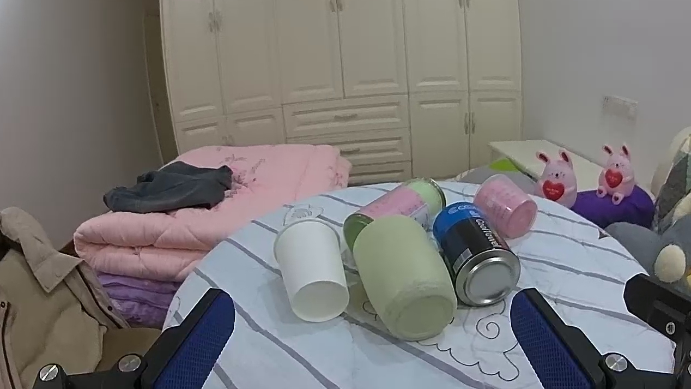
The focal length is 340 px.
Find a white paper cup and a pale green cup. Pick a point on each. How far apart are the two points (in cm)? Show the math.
White paper cup: at (306, 245), depth ≈ 31.2 cm
Pale green cup: at (403, 272), depth ≈ 26.1 cm
Gap in the image plane ≈ 8.8 cm
Depth gap = 31.2 - 26.1 = 5.1 cm
Total distance = sqrt(gap in the image plane^2 + depth gap^2) = sqrt(8.8^2 + 5.1^2) = 10.2 cm
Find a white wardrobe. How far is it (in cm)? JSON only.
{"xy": [339, 4], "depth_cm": 179.5}
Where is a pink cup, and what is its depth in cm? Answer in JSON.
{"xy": [506, 205], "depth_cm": 39.1}
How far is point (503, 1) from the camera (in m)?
1.809
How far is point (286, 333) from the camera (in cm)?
27.5
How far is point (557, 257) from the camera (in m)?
0.344
